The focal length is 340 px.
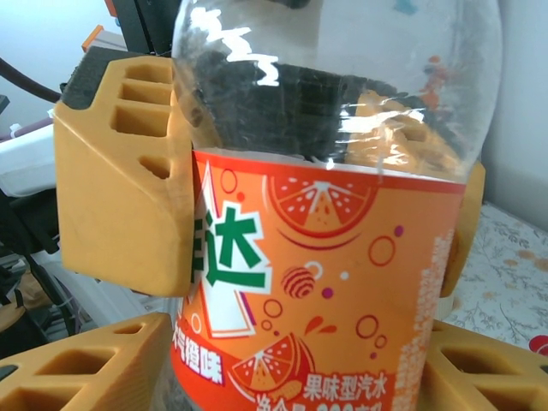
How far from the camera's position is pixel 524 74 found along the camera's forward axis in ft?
2.278

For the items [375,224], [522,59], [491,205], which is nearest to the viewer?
[375,224]

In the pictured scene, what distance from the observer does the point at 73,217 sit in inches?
2.44

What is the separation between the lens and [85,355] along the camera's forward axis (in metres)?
0.071

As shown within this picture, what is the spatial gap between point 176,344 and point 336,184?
4.5 centimetres

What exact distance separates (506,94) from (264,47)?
0.896 metres

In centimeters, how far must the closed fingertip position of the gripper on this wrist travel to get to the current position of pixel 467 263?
70.3

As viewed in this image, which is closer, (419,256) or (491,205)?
(419,256)

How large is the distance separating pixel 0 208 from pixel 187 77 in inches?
15.64

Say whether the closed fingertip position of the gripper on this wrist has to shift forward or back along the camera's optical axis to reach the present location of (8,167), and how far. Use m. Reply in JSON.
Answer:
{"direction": "forward", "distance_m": 0.220}

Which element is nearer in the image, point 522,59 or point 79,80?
point 79,80

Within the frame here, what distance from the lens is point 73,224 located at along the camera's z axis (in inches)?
2.46

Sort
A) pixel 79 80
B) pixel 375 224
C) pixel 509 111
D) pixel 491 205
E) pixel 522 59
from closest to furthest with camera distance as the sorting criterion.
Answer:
pixel 375 224, pixel 79 80, pixel 522 59, pixel 509 111, pixel 491 205

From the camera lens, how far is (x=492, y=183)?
2.874 ft

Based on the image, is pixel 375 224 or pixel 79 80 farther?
pixel 79 80

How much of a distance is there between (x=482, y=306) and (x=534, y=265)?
155 millimetres

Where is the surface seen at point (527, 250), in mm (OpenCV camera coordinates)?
(502, 91, 666)

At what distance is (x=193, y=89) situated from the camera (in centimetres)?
6.3

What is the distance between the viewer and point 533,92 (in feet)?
2.252

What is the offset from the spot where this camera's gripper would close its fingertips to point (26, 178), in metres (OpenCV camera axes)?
(-0.233, -0.059, 0.220)

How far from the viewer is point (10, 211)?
359 millimetres

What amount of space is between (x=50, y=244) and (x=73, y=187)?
39.5cm

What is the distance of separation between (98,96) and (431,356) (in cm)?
8.5

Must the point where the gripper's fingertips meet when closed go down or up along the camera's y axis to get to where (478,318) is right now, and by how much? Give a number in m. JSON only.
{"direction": "down", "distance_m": 0.157}

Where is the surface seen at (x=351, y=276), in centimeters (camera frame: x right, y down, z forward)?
(1.2, 1.1, 5.3)

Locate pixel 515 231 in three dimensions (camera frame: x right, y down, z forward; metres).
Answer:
(0.519, 0.058, 0.720)

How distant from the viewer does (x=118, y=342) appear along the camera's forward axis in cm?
7.2
